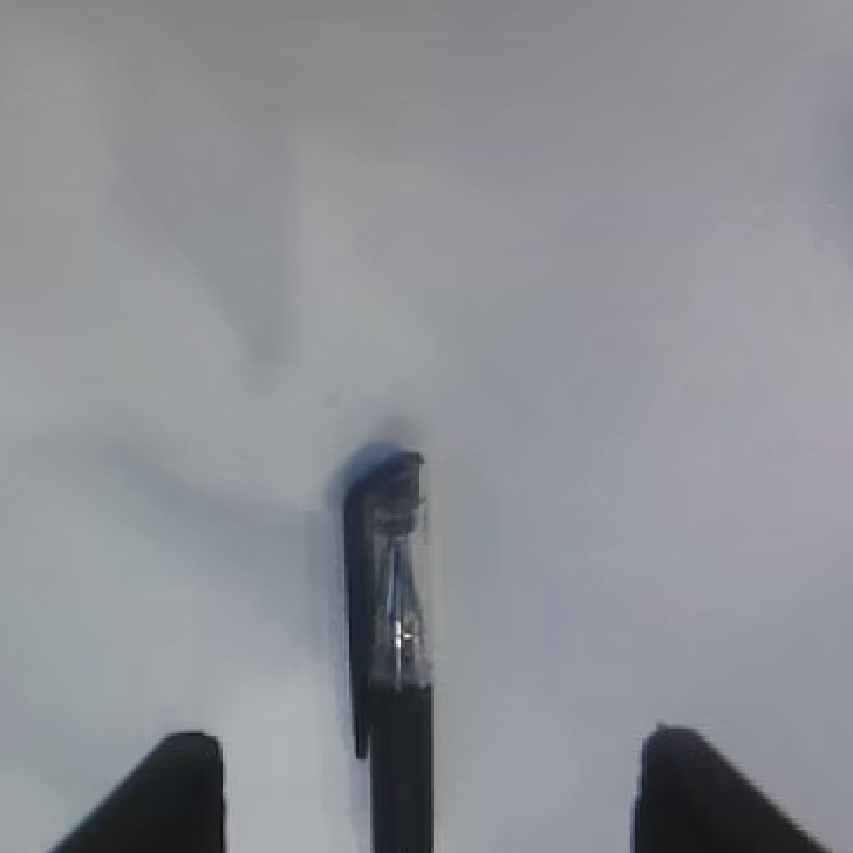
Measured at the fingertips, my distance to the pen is 2.5 inches.
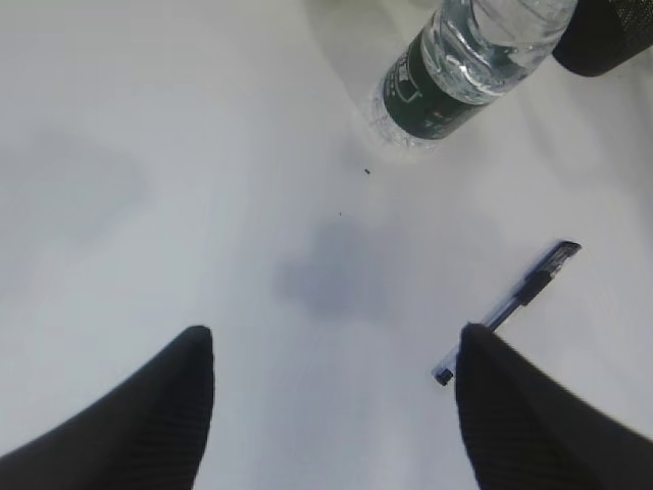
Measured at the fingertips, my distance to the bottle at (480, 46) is 7.3 inches.
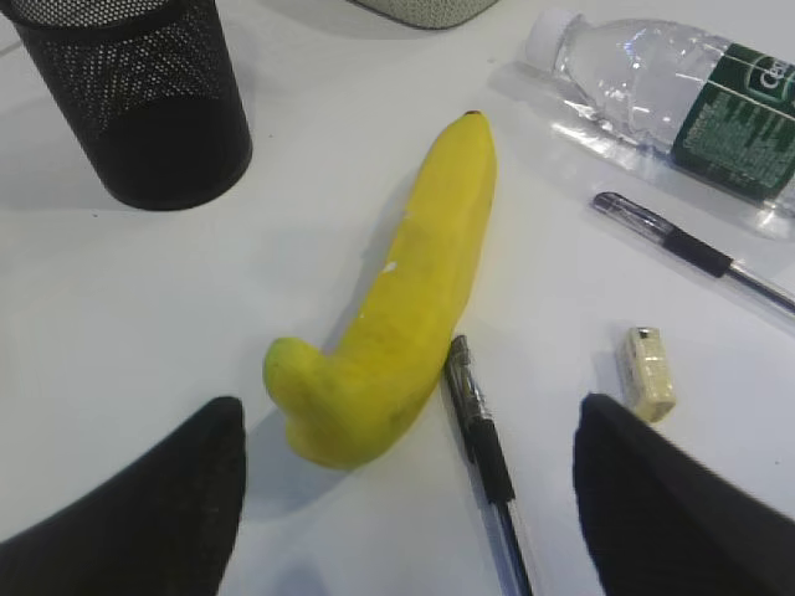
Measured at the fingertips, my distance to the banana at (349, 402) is 2.2 inches.
